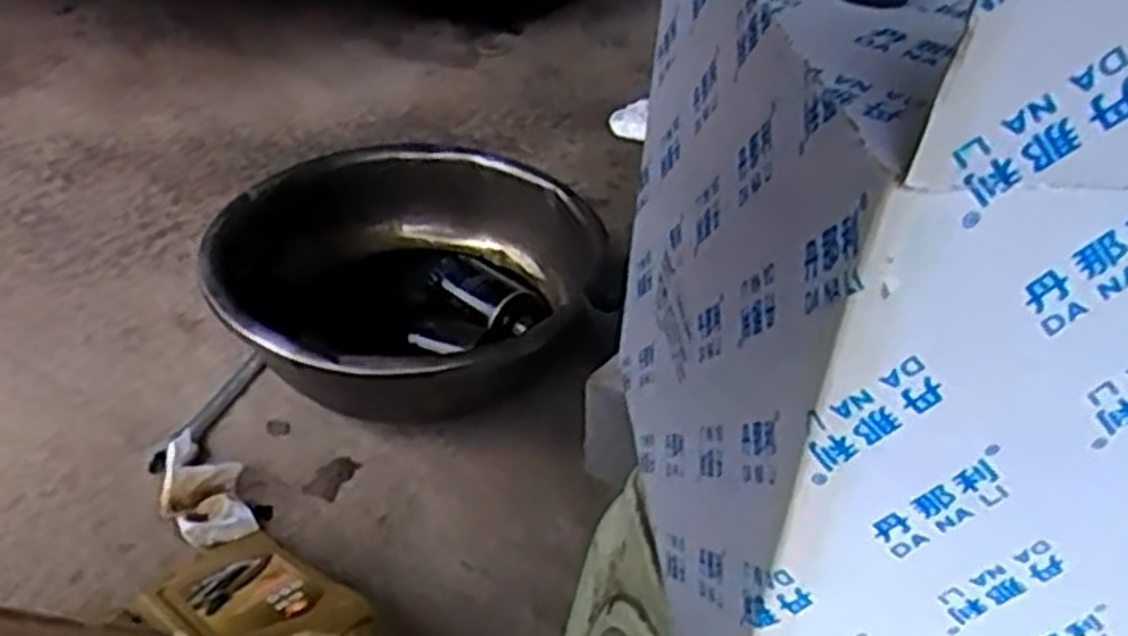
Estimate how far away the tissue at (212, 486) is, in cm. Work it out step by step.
Edge pixels: (190, 433), (190, 546)
Actual size ≈ 9.8 cm
Apparent size = 546 − 433 = 113 px
Focal length ≈ 980 px
Depth = focal length × actual size / apparent size = 980 × 9.8 / 113 = 85.0 cm
